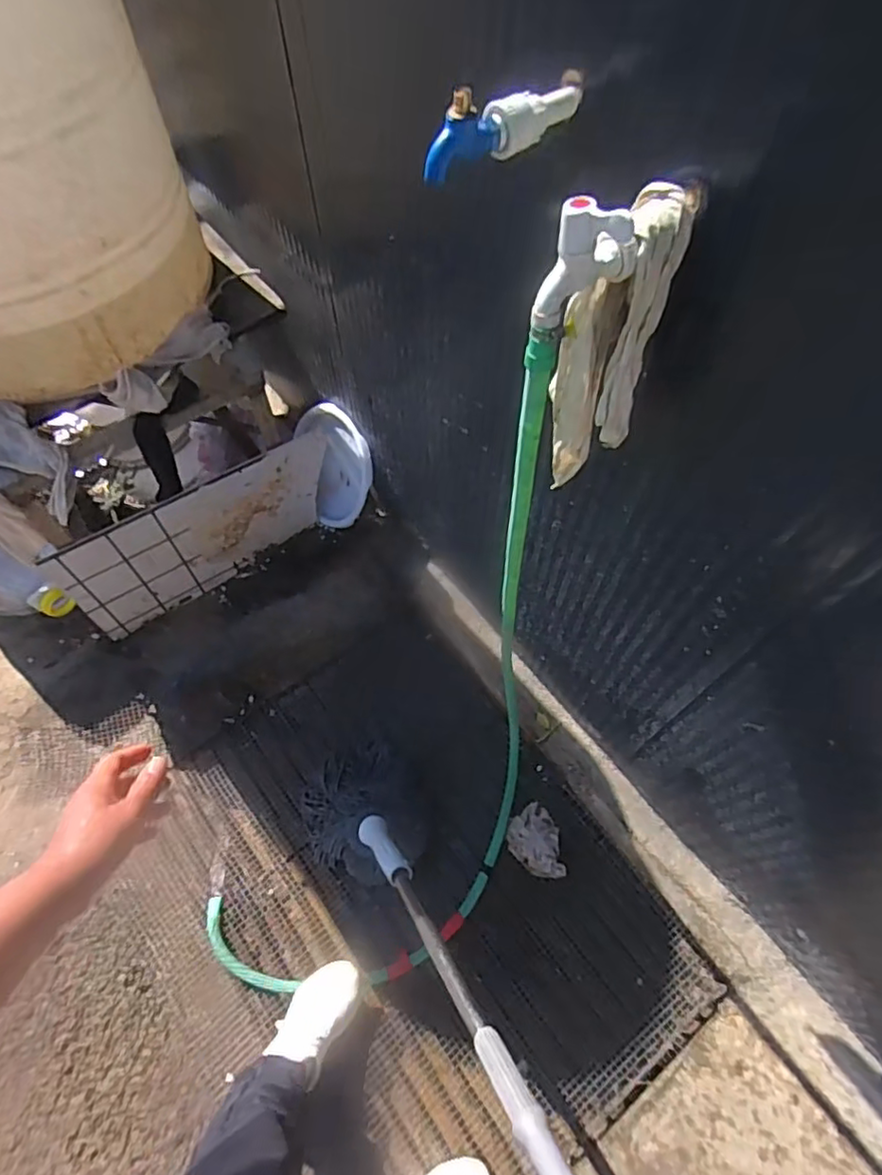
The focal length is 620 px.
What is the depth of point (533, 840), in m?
1.243
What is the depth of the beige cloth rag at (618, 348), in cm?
58.1
